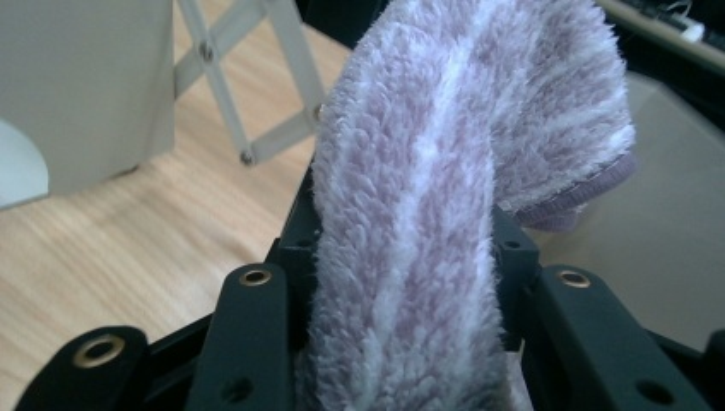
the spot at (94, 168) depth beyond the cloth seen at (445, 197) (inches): 6
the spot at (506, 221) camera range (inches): 4
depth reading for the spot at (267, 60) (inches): 16
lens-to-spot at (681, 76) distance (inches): 53
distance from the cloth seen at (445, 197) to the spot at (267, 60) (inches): 16
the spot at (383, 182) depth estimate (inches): 3
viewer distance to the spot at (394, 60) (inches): 3
